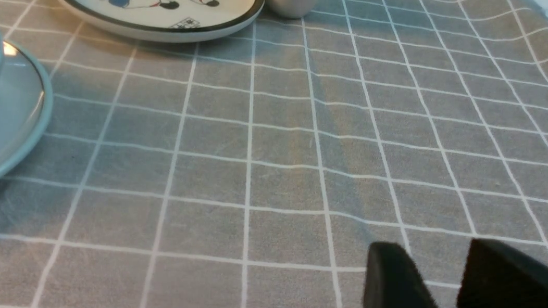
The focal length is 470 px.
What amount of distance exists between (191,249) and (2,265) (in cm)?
9.1

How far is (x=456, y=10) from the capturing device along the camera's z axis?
1.799 ft

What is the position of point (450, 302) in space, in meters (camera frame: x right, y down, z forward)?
(0.095, 0.080, 0.259)

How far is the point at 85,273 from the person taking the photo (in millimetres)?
232

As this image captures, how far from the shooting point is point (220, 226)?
267 mm

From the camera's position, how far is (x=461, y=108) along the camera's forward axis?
1.320 feet

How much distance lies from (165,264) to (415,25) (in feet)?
1.247

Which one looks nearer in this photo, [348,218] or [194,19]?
[348,218]

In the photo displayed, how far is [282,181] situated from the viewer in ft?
0.991

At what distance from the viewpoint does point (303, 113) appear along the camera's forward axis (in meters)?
0.358

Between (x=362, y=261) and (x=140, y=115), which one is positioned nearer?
(x=362, y=261)

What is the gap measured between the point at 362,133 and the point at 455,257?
11.1cm

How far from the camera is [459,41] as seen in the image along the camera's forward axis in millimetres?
494

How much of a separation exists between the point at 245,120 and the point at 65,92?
0.126 meters

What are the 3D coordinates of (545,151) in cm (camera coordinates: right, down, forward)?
(21.3, -0.2, 37.9)

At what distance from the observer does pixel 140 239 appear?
252 mm

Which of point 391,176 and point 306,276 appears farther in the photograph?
point 391,176

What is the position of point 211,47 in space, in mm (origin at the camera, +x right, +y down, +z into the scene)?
(-53, -91, 401)

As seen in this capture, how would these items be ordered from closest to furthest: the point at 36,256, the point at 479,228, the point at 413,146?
the point at 36,256
the point at 479,228
the point at 413,146

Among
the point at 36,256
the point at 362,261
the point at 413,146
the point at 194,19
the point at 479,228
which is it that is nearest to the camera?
the point at 36,256

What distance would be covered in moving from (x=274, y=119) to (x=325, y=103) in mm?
50

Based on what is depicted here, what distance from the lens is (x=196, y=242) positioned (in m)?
0.257

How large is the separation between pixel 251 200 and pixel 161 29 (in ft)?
0.547
